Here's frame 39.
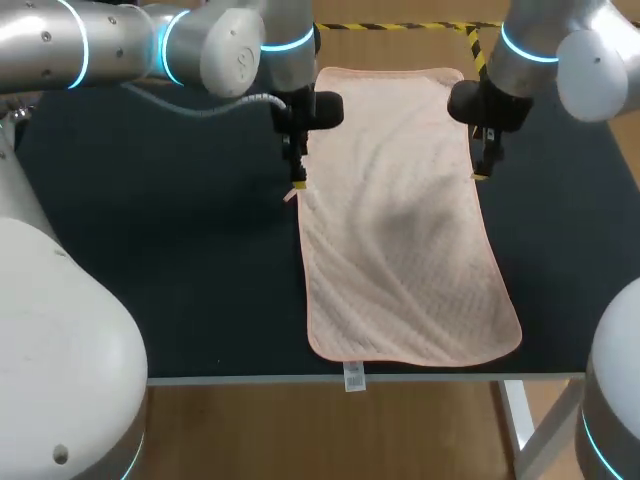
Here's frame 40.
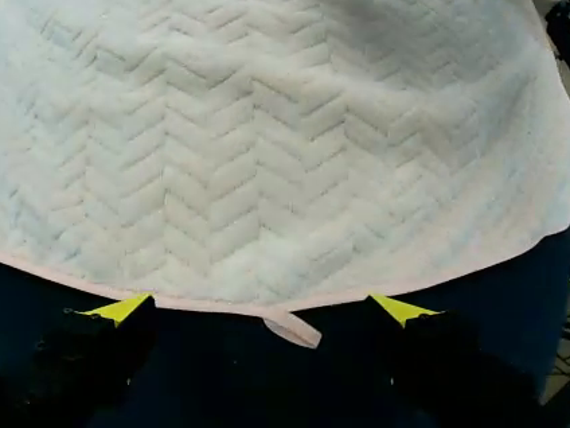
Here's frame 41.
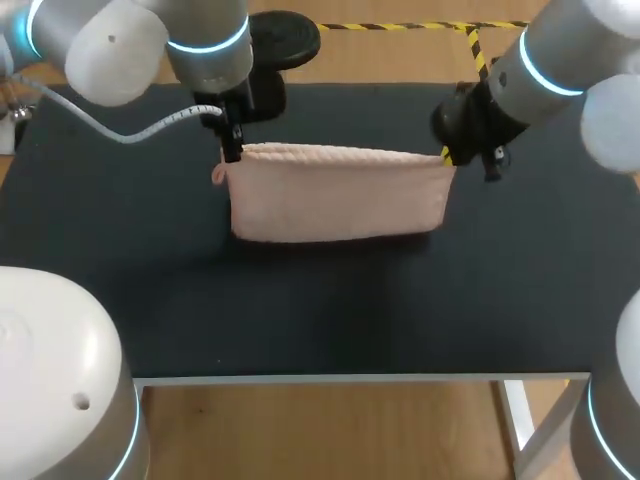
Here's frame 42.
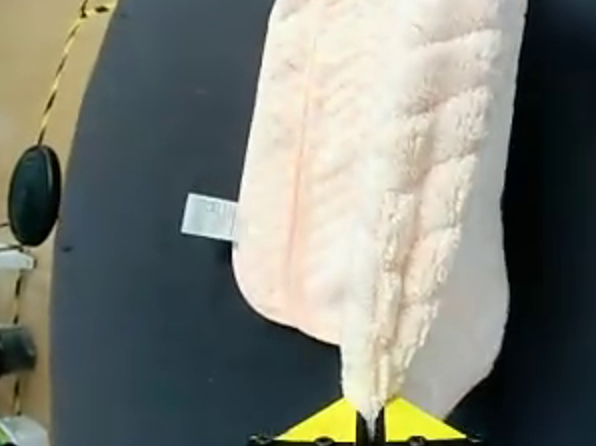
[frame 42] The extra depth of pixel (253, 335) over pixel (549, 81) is 67 mm.
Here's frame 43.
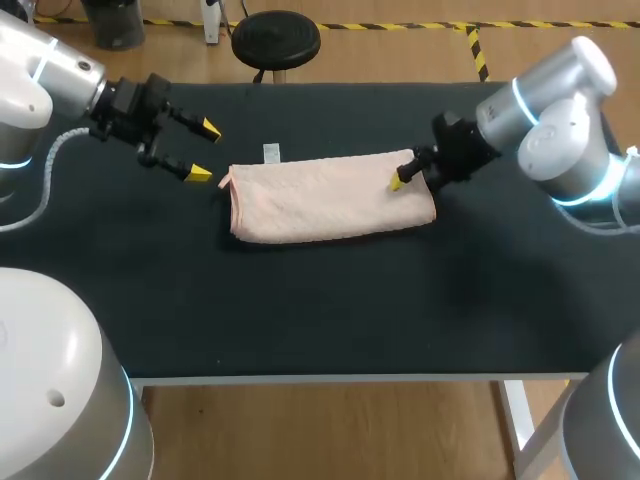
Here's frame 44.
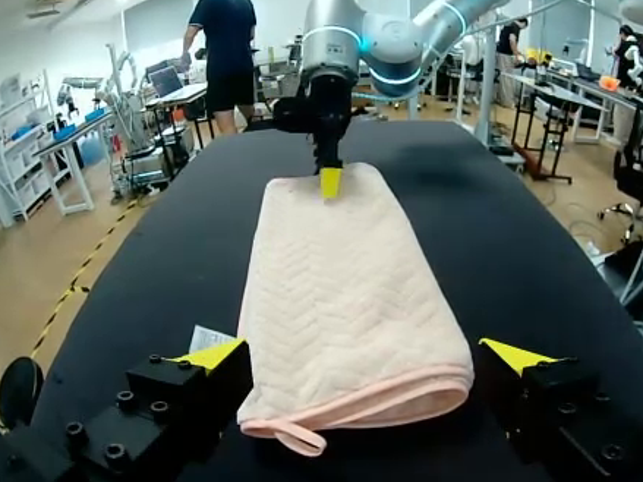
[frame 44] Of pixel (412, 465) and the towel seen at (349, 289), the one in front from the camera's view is pixel (412, 465).
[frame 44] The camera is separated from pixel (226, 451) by 191 mm.
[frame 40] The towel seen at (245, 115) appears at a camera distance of 146 mm.
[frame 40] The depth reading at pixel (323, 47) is 153 mm.
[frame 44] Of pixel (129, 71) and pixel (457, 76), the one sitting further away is pixel (457, 76).
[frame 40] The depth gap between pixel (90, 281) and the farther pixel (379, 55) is 26 mm.
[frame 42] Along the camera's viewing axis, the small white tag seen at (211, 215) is 329 mm out.
